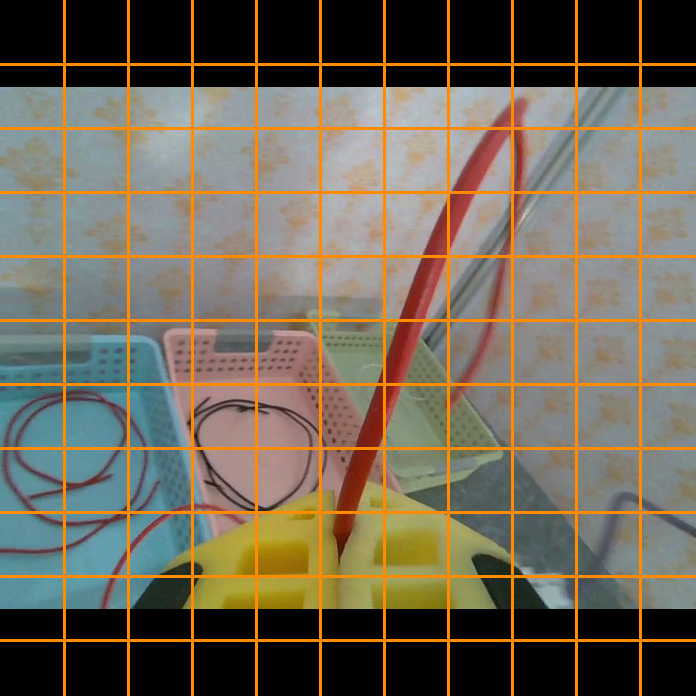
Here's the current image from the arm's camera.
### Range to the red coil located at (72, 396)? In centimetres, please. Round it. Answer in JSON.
{"answer_cm": 47}

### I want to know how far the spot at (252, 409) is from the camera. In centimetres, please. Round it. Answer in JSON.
{"answer_cm": 57}

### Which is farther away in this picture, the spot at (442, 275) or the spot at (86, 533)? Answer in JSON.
{"answer": "spot at (442, 275)"}

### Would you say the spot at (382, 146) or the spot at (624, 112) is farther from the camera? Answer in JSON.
{"answer": "spot at (624, 112)"}

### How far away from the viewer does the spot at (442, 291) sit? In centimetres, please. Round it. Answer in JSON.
{"answer_cm": 86}

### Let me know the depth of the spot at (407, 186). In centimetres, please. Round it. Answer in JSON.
{"answer_cm": 62}

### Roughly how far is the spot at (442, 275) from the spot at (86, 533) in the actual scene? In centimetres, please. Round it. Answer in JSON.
{"answer_cm": 68}

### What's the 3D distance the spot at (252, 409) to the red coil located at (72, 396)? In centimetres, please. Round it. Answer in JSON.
{"answer_cm": 21}

